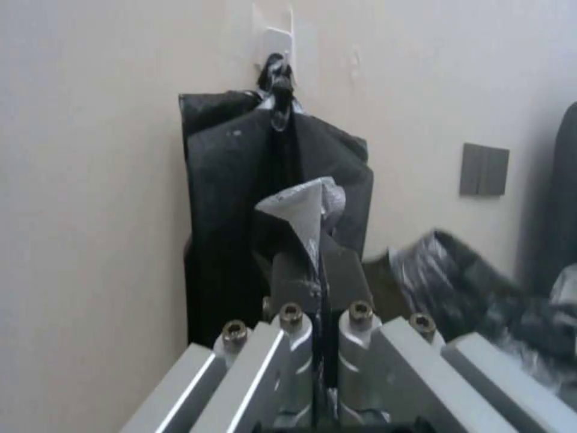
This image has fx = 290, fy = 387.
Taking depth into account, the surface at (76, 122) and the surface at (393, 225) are 20.5 in apart.
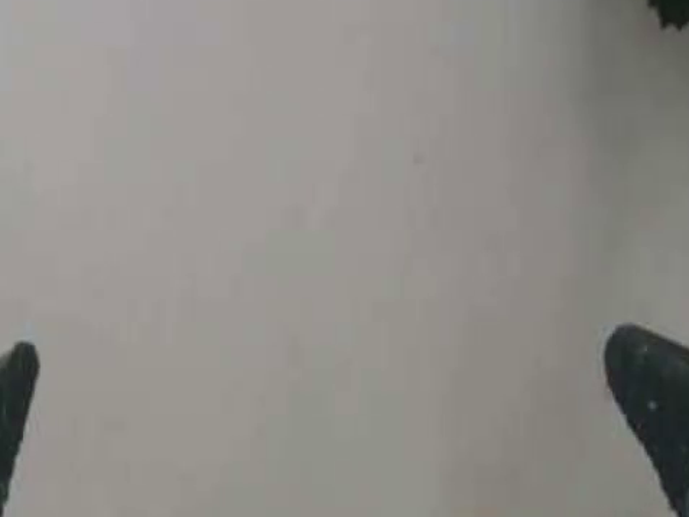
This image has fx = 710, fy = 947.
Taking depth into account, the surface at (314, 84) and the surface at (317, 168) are 1.8 in apart.
